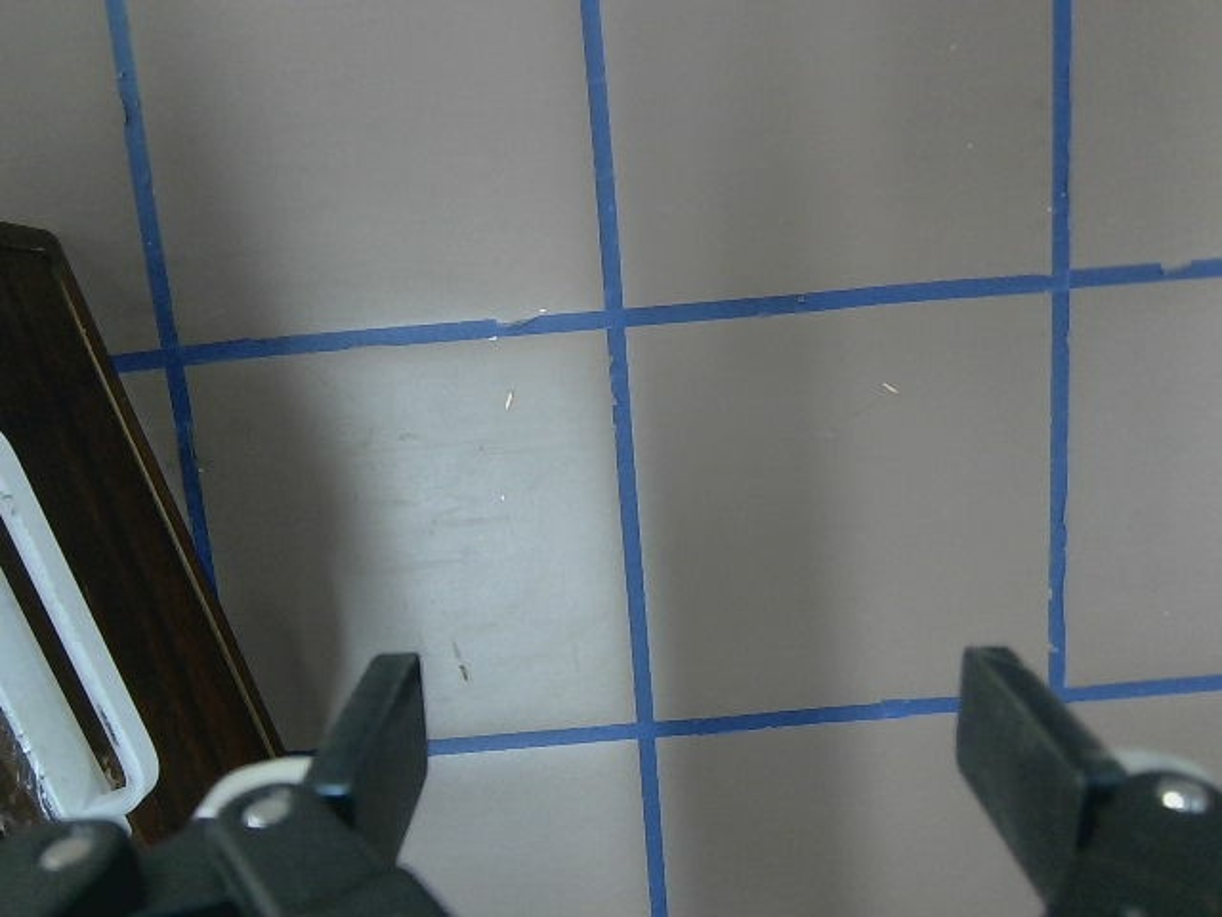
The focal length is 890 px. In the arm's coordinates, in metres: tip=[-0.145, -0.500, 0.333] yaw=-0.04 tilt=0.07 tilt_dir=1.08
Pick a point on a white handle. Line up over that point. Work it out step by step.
White handle: pixel (52, 740)
Where the gripper would land: (644, 438)
Offset right in the image ≈ -0.228 m
Offset up in the image ≈ -0.090 m
Image right, in the arm's axes = (cos(yaw), sin(yaw)) = (cos(-0.04), sin(-0.04)) = (0.999, -0.040)
Image up, in the arm's axes = (-sin(yaw), cos(yaw)) = (0.040, 0.999)
Move = offset right × image right + offset up × image up = -0.228 × (0.999, -0.040) + (-0.090) × (0.040, 0.999) = (-0.231, -0.081) m
Target = tip + move = (-0.145, -0.500) + (-0.231, -0.081) = (-0.376, -0.581) m
Distance to move = √((-0.231)² + (-0.081)²) = 0.245 m
Lined up to begin with (within 0.02 m)? 0.245 ≥ 0.02, so no
